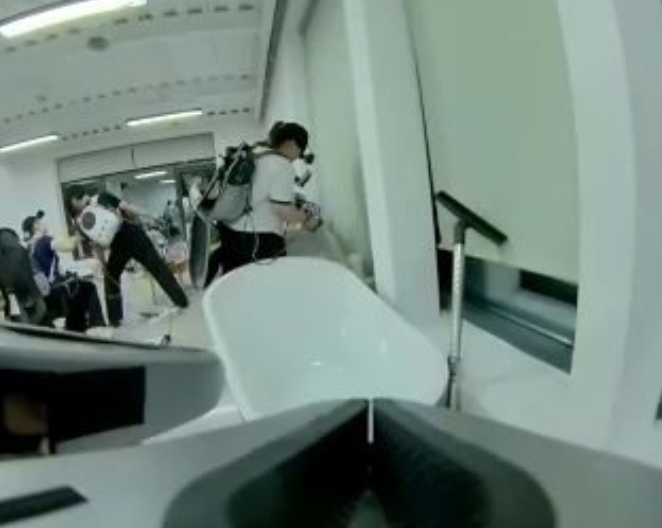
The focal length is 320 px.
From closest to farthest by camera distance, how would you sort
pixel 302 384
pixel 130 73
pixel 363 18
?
1. pixel 363 18
2. pixel 302 384
3. pixel 130 73

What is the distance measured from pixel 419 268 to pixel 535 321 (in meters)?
0.490

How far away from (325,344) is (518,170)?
1.165 metres

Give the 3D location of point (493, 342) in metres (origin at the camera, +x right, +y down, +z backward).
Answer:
(0.564, 0.287, -1.025)

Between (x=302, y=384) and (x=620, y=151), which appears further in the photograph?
(x=302, y=384)

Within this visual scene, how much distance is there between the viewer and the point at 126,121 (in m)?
4.237

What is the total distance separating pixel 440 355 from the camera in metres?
0.878

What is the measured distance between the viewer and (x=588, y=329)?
0.404 meters

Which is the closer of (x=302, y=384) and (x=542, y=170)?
(x=542, y=170)

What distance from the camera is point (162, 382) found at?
10.5 cm

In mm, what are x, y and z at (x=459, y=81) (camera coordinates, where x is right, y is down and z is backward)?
(405, -589, -874)

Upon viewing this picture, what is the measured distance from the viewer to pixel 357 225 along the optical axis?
2.179 meters

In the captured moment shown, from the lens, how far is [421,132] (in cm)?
114.2

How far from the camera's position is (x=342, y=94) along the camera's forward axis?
1968 millimetres

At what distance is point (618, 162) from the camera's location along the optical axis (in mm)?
305

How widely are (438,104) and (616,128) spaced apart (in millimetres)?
828

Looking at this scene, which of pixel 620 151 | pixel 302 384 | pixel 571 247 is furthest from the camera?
pixel 302 384

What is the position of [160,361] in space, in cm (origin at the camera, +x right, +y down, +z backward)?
(-5.8, 3.4, -10.3)

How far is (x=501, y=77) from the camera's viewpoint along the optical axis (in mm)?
701

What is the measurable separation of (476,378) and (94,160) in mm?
5814

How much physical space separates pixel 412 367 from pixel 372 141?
84.3cm

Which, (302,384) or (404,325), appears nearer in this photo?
(404,325)

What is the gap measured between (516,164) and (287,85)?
8.744ft
